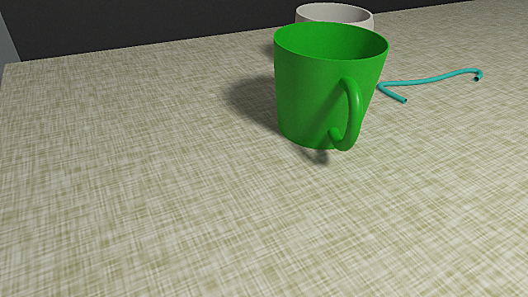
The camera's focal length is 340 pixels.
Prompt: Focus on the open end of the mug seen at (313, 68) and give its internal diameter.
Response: 9.5 cm.

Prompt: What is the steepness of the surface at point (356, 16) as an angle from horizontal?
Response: 90°.

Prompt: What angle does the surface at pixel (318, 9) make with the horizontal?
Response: 90°.

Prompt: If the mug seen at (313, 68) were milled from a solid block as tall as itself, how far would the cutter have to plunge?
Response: 8.5 cm.

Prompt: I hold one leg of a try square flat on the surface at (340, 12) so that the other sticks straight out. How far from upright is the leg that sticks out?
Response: 90°.

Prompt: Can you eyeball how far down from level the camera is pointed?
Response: 37°.

